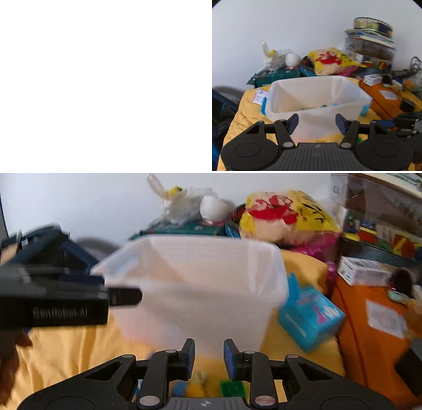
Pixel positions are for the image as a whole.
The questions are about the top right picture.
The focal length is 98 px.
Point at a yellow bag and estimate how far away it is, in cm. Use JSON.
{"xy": [330, 60], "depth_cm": 46.5}
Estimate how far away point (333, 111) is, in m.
0.227
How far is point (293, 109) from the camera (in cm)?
37.6
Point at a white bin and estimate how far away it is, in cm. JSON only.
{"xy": [317, 94], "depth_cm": 38.6}
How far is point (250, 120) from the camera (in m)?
0.299
